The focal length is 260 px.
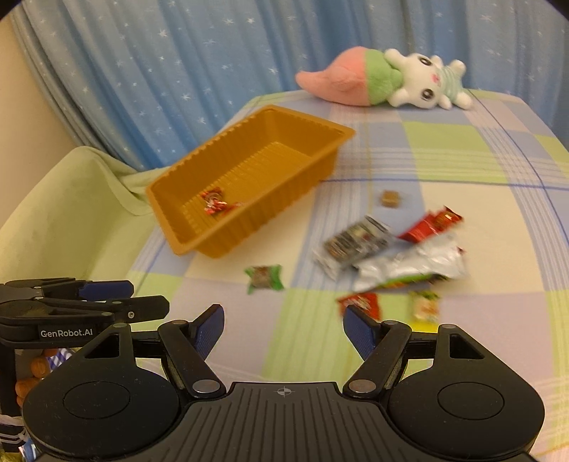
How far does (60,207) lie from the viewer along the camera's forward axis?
0.826 m

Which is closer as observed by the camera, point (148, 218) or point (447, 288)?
point (447, 288)

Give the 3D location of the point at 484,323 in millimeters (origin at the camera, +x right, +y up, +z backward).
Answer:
(189, -73, -190)

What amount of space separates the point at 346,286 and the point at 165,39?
899 mm

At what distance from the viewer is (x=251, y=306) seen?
278 millimetres

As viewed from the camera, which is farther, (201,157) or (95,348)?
(201,157)

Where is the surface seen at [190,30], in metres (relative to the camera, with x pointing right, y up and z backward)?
(-0.289, 0.674, -0.588)

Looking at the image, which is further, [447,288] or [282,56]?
[282,56]

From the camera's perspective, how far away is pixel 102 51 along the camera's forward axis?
64.1cm

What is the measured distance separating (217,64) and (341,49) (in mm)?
391

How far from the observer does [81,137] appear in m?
0.970

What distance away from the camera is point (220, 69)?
0.703m

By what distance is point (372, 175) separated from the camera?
35.4cm

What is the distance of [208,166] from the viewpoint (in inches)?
16.77

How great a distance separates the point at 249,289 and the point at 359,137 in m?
0.317

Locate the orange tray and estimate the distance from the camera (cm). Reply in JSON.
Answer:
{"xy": [199, 245], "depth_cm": 27.0}

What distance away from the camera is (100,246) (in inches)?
40.41

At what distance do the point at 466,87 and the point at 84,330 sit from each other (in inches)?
35.12
